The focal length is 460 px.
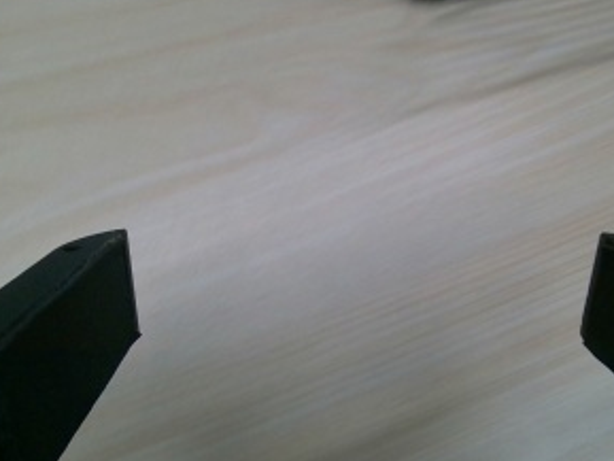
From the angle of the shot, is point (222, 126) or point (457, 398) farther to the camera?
point (222, 126)

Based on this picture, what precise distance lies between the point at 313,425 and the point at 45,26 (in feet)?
0.613

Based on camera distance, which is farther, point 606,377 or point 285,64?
point 285,64

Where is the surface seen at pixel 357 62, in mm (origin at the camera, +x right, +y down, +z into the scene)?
(20, -66, 179)

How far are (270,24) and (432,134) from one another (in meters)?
0.084

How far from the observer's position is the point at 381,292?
134 mm

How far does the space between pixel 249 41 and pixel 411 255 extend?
11.0cm

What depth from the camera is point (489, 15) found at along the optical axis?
0.194 m

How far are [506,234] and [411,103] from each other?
0.060 m

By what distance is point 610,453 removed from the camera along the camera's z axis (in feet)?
0.371

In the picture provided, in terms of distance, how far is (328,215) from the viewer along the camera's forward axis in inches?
5.75

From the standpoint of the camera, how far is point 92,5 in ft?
0.645

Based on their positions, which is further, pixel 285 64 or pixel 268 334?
pixel 285 64

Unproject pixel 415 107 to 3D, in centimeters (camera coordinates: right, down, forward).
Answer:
(4.0, -4.5, 16.8)

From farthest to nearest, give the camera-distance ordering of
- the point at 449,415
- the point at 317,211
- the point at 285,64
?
the point at 285,64 > the point at 317,211 > the point at 449,415

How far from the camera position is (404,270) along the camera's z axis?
5.39 inches

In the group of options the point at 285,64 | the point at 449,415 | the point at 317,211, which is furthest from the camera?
the point at 285,64

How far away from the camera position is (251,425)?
0.384 feet

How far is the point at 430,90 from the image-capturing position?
17.2 cm

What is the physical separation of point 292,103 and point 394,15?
0.066m

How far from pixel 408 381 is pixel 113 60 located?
15.9 cm

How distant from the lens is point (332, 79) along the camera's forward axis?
175 mm

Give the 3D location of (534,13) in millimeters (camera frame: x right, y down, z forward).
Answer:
(98, -94, 195)
